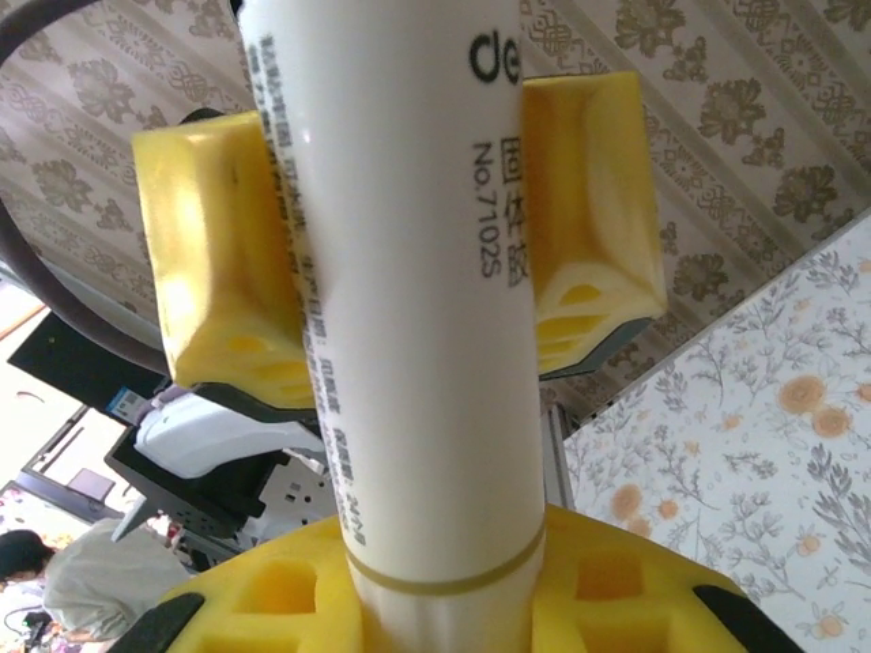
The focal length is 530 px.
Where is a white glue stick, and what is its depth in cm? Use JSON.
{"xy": [388, 98], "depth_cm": 4.0}
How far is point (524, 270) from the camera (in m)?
0.050
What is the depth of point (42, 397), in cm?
324.3
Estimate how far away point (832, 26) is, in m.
0.514
